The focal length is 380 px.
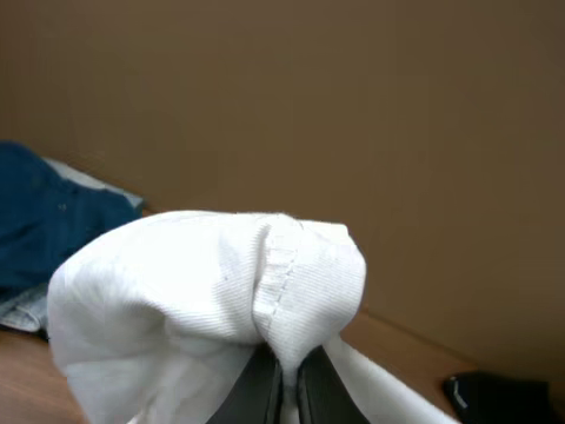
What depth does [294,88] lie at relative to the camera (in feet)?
1.836

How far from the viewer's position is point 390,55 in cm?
50.8

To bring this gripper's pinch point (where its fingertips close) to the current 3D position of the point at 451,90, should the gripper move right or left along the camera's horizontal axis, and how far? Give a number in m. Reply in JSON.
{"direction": "right", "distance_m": 0.232}

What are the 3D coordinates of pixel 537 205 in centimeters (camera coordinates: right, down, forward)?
(41.6, -1.1, 60.6)

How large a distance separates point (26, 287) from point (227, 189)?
1.104 feet

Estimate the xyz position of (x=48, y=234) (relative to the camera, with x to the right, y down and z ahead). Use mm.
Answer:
(-312, 31, 517)

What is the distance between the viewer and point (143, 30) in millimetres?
547

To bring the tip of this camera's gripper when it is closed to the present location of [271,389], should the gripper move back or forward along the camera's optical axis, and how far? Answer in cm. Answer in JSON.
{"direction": "back", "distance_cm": 3.0}

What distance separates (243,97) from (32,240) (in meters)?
0.347

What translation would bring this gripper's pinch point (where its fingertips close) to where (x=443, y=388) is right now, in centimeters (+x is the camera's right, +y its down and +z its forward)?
(33.1, 33.0, 67.9)

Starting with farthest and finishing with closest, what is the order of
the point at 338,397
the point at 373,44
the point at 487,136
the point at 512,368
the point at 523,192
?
the point at 512,368, the point at 523,192, the point at 487,136, the point at 373,44, the point at 338,397

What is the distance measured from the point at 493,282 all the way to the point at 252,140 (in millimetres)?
531

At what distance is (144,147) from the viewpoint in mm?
673

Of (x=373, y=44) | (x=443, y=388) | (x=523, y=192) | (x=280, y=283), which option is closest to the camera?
(x=280, y=283)

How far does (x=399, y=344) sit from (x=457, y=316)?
0.136 m

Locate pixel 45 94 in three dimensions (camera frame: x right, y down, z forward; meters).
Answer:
(-0.394, -0.195, 0.642)

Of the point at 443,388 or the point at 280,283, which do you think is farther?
the point at 443,388

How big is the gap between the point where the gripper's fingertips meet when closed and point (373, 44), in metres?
0.496

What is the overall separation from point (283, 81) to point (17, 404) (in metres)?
0.528

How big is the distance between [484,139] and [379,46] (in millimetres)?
210

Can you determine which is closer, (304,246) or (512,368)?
(304,246)

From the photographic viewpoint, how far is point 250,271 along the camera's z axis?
0.095 m

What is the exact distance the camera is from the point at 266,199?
0.696 metres

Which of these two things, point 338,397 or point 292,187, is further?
point 292,187

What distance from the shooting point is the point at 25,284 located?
474 millimetres

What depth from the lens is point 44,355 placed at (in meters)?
0.498

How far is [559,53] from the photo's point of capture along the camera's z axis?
46.8cm
